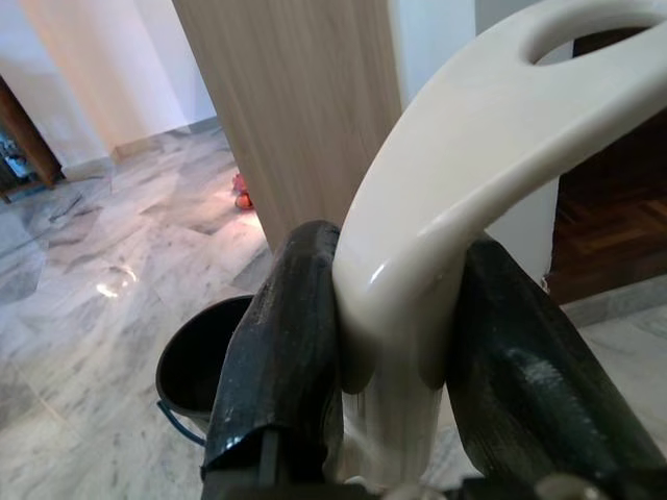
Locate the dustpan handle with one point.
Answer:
(439, 240)

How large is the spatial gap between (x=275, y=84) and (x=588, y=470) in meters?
1.059

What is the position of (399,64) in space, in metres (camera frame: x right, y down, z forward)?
(0.157, -0.427, 1.006)

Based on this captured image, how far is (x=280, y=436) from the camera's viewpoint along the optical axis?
0.242 feet

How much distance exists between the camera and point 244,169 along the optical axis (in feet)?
3.712

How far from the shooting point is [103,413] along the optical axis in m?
1.127

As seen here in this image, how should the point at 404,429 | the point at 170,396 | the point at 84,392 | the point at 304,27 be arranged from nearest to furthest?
the point at 404,429 → the point at 170,396 → the point at 304,27 → the point at 84,392

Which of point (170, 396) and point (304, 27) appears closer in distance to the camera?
point (170, 396)

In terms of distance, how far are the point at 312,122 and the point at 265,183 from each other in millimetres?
213

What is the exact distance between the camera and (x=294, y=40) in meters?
0.973

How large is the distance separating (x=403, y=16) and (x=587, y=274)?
660mm

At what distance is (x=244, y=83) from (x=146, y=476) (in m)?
0.932

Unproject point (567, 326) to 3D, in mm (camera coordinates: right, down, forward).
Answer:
(37, 13, 66)

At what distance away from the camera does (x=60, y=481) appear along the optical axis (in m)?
0.989

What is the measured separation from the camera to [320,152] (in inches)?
44.69

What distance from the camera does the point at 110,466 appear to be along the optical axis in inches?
38.88

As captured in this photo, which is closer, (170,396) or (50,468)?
(170,396)

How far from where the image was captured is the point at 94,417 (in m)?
1.122
